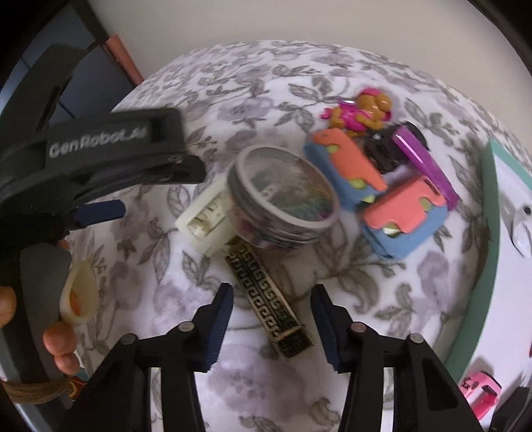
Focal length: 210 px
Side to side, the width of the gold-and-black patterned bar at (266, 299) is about 2.2 cm.
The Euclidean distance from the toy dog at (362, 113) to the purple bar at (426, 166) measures 7.4 cm.
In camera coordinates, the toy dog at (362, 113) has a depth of 14.8 cm.
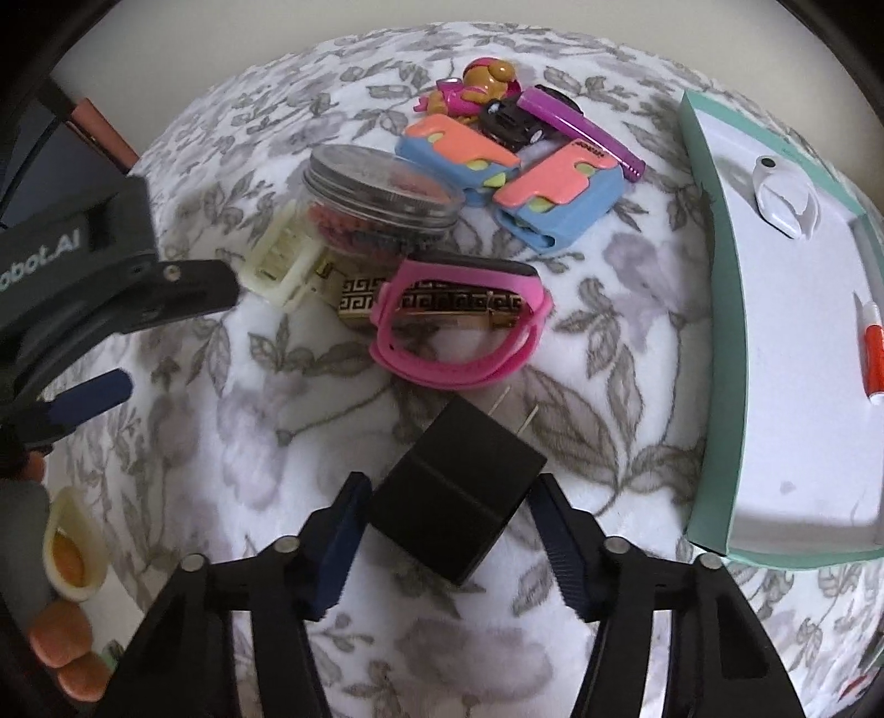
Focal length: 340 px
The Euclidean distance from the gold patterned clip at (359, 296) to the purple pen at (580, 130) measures 14.7 cm.
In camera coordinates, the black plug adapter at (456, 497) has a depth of 10.1 cm.
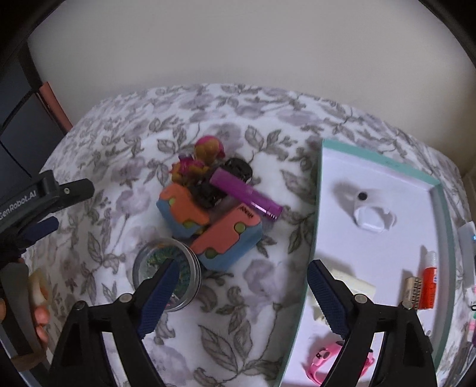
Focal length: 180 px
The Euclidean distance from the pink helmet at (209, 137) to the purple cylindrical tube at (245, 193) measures 9.1 cm.
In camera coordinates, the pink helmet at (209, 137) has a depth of 21.4 cm.
